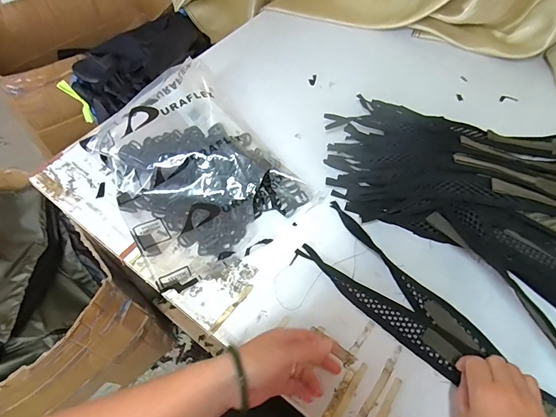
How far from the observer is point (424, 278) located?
1.734 ft

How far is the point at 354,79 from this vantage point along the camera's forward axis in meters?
0.77

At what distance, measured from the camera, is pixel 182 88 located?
24.55 inches

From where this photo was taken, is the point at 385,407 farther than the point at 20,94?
No

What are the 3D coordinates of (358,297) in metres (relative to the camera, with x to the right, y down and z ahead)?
(0.112, 0.124, 0.511)

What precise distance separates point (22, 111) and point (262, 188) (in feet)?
3.23

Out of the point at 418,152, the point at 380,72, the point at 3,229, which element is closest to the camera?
the point at 418,152

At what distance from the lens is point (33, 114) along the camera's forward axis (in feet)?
3.83

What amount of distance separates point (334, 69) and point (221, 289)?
0.53m

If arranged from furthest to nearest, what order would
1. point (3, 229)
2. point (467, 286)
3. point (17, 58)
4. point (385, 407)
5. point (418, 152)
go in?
point (17, 58) > point (3, 229) > point (418, 152) > point (467, 286) > point (385, 407)

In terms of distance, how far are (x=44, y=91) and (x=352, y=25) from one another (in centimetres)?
94.2

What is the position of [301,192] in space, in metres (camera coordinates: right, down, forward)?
(0.040, -0.026, 0.615)

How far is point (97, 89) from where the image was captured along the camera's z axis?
971mm

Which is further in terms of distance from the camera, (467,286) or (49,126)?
(49,126)

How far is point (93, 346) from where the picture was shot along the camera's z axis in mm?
812

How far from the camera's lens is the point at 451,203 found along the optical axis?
1.724ft

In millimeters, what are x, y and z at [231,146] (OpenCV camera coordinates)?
(-74, -97, 571)

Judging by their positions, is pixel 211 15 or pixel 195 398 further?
pixel 211 15

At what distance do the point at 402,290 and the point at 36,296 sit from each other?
0.80m

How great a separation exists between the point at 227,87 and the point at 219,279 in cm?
40.8

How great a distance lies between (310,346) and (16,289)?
0.72m

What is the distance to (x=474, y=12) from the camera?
756 millimetres

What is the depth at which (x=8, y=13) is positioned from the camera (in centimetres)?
131.3
